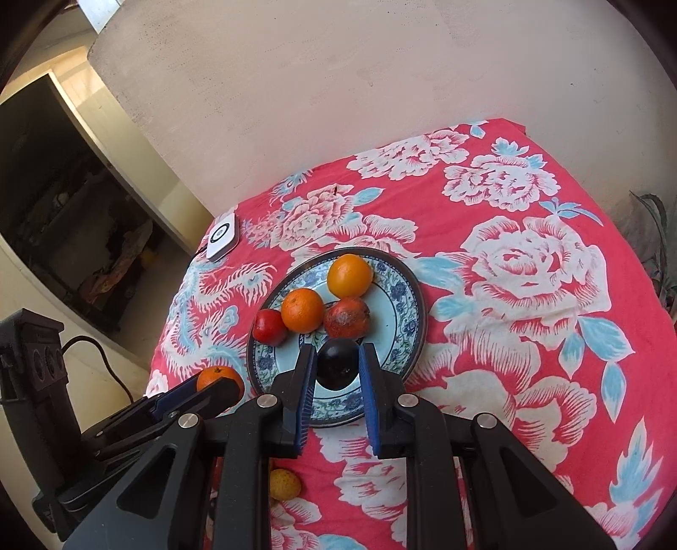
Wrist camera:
Is it the spot at pixel column 135, row 360 or the spot at pixel column 448, row 130 that's farther from the camera? Reply in plain English.
Answer:
My answer is the spot at pixel column 135, row 360.
For this photo, is the dark plum at column 337, row 364 or the spot at pixel column 237, row 467 closer to the camera? Reply in plain English.
Answer:
It's the spot at pixel column 237, row 467.
For my depth test, please say which of the spot at pixel column 457, row 442 and the spot at pixel column 238, row 271 is the farther object. Reply in plain English.
Answer:
The farther one is the spot at pixel column 238, row 271.
The spot at pixel column 428, row 182 or the spot at pixel column 199, row 147: which one is farther away from the camera? Reply in plain English.
Answer:
That would be the spot at pixel column 199, row 147.
Based on this photo, what's the distance between the dark plum at column 337, row 364 and the spot at pixel column 448, row 130? Reply in plain English.
Answer:
About 0.36m.
Straight-line distance, the spot at pixel column 237, row 467 to the spot at pixel column 199, row 147? Reply in plain English.
Answer:
~0.46m
